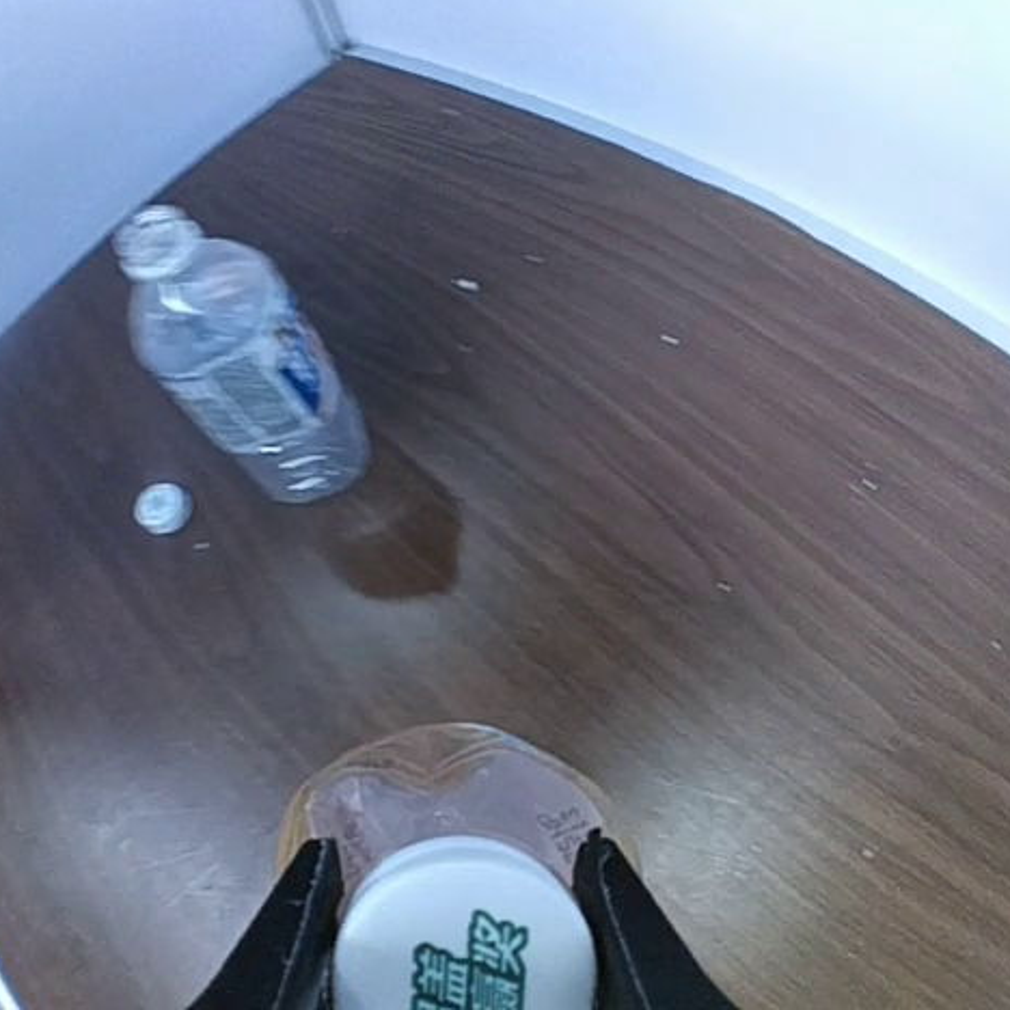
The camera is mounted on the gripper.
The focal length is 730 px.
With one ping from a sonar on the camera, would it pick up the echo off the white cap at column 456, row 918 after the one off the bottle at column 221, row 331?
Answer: no
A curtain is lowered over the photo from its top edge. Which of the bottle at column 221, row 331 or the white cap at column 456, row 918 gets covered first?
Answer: the bottle
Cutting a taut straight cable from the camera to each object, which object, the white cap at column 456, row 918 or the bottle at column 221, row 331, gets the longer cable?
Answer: the bottle
